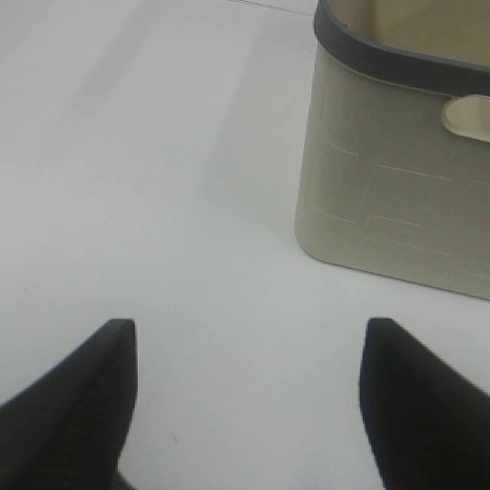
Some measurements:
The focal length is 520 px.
What is the depth value of the beige basket at <439, 186>? No need to be exact. roughly 316 millimeters
In this picture, the beige basket at <439, 186> is left of the gripper or right? right
